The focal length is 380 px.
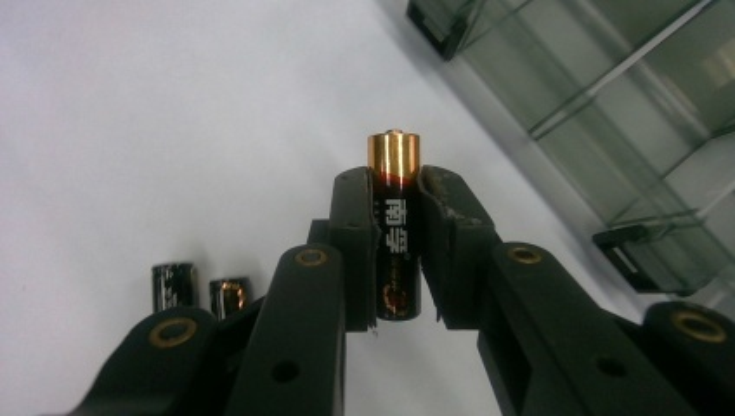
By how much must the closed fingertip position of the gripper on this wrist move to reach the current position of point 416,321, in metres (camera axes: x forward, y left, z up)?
(0.031, -0.010, -0.037)

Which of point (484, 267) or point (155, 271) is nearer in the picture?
point (484, 267)

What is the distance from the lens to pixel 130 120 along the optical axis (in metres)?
0.15

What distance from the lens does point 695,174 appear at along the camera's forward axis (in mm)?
137

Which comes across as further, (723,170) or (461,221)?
(723,170)

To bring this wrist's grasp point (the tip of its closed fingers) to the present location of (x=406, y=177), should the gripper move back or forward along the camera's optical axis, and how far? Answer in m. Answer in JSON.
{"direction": "back", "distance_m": 0.023}

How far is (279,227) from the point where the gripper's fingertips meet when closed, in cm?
5.5

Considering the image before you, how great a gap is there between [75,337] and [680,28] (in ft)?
0.86

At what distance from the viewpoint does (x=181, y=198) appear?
147 millimetres

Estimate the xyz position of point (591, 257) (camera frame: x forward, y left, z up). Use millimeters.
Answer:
(149, -90, -20)

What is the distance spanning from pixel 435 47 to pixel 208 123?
9.7 cm

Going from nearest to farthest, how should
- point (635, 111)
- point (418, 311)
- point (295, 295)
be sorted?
1. point (295, 295)
2. point (418, 311)
3. point (635, 111)

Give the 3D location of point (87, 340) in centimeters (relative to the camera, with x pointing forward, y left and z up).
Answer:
(13.8, 10.3, -4.9)

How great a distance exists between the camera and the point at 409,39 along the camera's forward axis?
0.16 meters

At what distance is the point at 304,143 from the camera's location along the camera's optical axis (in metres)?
0.15

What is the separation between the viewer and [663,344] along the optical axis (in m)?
0.06

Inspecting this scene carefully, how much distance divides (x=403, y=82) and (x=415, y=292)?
9.7 centimetres

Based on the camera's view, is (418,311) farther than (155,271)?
No

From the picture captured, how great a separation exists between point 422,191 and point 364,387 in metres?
0.09

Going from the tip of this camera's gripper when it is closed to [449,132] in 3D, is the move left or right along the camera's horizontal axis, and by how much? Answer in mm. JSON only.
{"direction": "right", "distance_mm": 25}

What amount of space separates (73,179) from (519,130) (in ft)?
0.59

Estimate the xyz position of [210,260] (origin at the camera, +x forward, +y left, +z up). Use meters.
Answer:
(0.144, 0.060, -0.020)

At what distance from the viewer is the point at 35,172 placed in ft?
0.48

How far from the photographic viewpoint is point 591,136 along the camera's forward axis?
0.403ft

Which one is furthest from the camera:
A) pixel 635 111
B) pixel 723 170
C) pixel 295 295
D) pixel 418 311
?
pixel 635 111

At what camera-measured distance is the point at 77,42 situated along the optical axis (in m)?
0.15

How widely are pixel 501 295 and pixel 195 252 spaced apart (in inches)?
4.70
